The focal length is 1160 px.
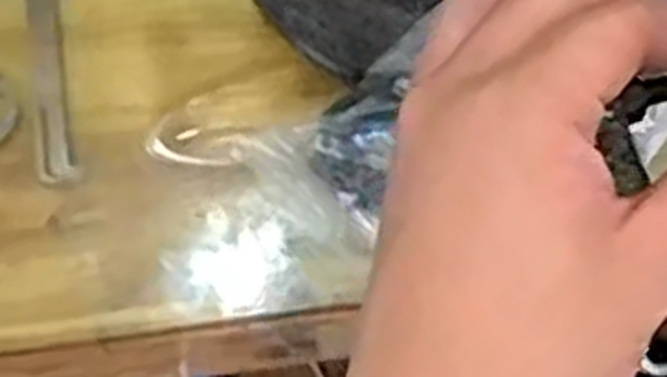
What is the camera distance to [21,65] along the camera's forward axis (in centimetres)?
68.6

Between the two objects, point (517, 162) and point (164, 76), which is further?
point (164, 76)

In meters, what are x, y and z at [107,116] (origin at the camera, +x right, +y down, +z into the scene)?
(-0.131, -0.042, 0.672)

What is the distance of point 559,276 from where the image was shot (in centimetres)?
26.0

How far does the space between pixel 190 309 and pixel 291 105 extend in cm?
12.9

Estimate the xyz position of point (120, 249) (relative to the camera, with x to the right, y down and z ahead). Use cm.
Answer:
(-12.0, 3.4, 65.6)

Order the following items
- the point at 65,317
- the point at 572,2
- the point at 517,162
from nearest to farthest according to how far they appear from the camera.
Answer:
the point at 517,162
the point at 572,2
the point at 65,317

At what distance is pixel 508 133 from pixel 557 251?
2.8 cm

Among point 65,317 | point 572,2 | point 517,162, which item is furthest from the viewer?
point 65,317

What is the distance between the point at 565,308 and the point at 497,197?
29 mm

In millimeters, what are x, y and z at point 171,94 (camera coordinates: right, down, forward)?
(-95, -55, 677)

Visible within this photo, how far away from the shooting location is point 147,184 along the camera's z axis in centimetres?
65.9

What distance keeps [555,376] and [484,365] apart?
1.6cm

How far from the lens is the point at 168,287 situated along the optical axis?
660 mm

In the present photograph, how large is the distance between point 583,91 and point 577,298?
46 millimetres

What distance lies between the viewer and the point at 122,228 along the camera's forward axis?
0.657m

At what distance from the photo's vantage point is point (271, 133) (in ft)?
2.119

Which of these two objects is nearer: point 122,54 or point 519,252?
point 519,252

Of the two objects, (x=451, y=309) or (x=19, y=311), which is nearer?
(x=451, y=309)

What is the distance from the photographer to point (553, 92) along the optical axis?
25.7 cm

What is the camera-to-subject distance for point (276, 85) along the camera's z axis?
0.677m

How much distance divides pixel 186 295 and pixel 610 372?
42.4cm

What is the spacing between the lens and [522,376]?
0.267 meters
